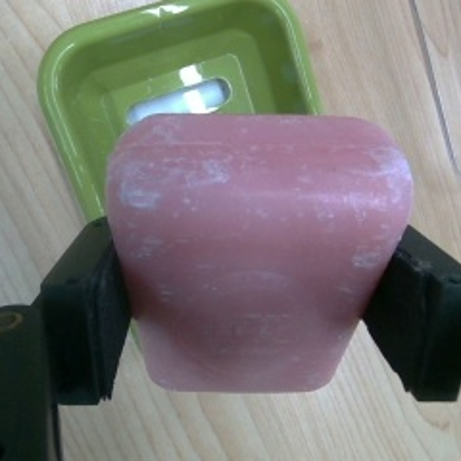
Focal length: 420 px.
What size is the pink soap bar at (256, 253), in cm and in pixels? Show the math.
Physical size: about 4.7 cm
Opposite edges: (120, 253), (390, 253)
Size in pixels = 390 - 120 = 270 px
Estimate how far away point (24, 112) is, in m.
0.167
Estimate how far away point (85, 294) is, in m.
0.064
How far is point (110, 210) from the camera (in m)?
0.069
